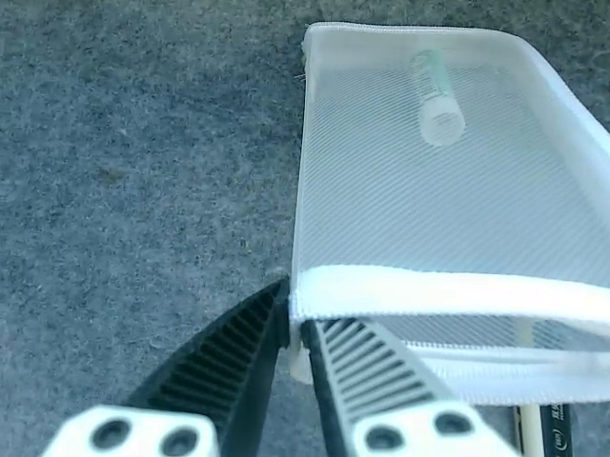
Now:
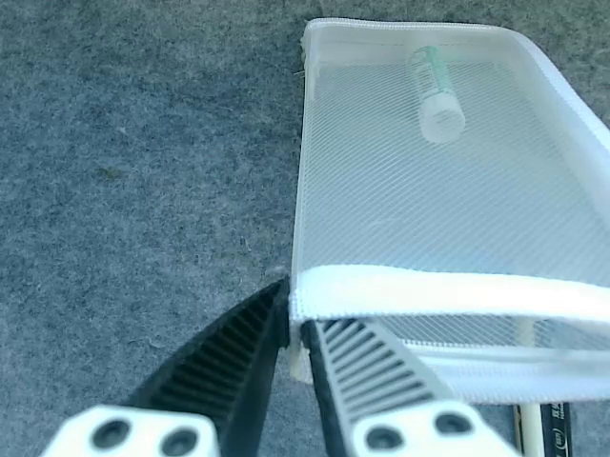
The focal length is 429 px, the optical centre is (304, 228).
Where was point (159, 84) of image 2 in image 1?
[160, 85]
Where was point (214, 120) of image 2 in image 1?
[215, 122]
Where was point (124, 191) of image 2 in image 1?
[125, 193]
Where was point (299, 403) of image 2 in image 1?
[299, 404]
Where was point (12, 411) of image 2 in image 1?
[13, 412]
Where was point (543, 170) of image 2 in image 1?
[542, 172]
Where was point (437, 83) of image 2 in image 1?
[436, 86]
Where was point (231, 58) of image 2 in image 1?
[231, 60]
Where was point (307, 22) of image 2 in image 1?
[308, 26]
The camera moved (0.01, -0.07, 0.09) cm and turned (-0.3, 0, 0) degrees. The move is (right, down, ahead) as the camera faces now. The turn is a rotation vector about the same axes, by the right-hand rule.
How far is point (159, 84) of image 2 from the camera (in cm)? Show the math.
Same point in image 1: (160, 85)
Lens distortion: small
With the camera's turn undone = (160, 85) rotated by (0.3, 0, 0) degrees = (160, 82)
Parallax in y = 82 - 84 = -2 px, too small to triangulate
Estimated depth ≈ 27.2 cm
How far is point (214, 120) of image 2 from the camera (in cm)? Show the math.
Same point in image 1: (215, 122)
Lens distortion: small
With the camera's turn undone = (215, 122) rotated by (0.3, 0, 0) degrees = (215, 120)
Parallax in x = 215 - 214 = 1 px, too small to triangulate
Estimated depth ≈ 26.9 cm
